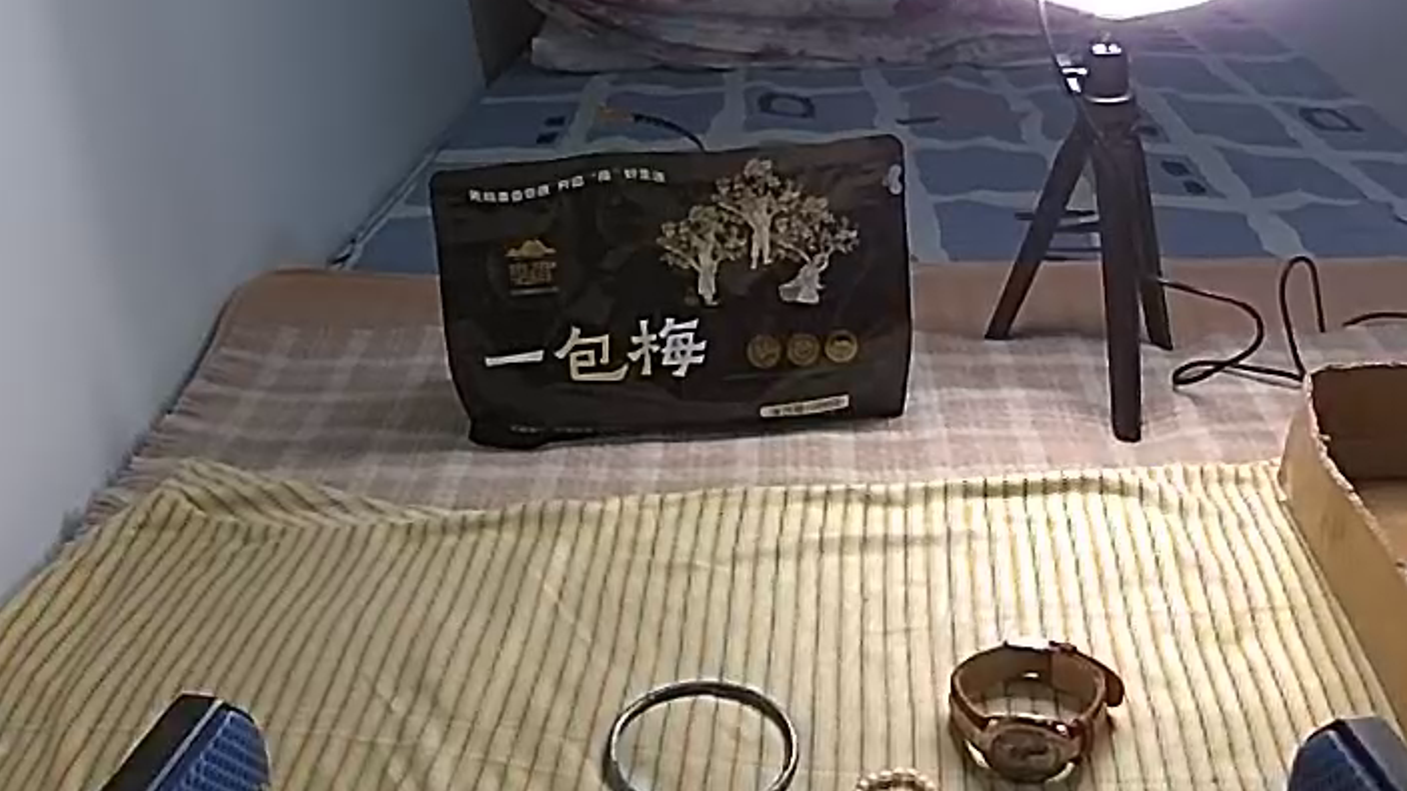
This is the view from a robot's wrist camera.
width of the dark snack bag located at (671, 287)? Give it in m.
0.143 m

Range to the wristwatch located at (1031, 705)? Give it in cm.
45.1 cm

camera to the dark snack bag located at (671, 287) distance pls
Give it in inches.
24.1 in

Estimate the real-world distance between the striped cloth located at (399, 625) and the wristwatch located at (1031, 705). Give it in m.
0.258 m

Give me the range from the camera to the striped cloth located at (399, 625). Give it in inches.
19.4 in

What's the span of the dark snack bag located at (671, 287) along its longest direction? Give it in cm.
23.7 cm

